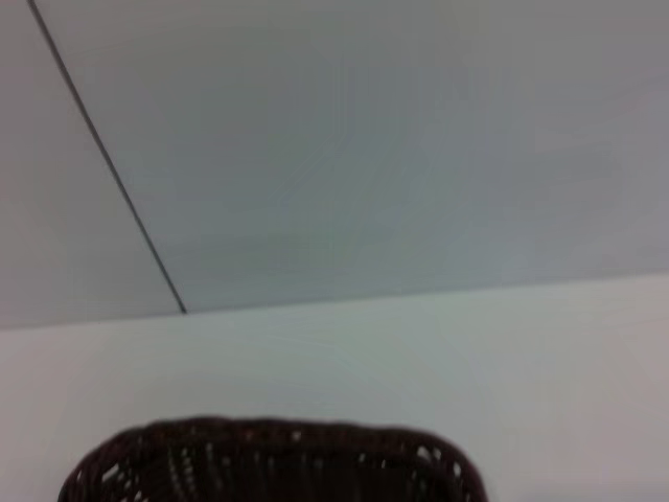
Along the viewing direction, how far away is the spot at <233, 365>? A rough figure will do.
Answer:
46cm
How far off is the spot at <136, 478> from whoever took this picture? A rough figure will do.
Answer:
32cm
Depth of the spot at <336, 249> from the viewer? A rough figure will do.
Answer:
46cm
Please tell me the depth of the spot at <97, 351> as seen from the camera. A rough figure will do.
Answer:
49cm
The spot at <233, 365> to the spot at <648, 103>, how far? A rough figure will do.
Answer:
32cm
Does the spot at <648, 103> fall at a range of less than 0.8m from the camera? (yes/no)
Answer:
yes
